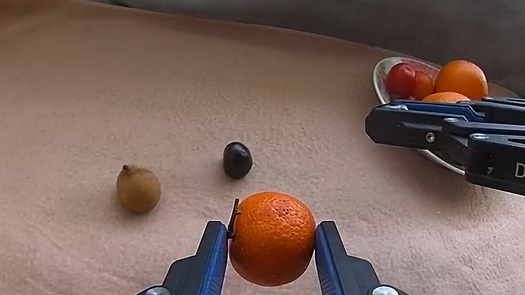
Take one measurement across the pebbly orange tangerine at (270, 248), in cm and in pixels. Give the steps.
True size: about 3.6 cm
Endpoints: (264, 287), (280, 192)
Apparent size = sqrt((280 - 264)^2 + (287 - 192)^2) = 96 px
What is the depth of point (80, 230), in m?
0.17
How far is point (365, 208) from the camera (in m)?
0.24
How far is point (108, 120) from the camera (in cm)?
23.0
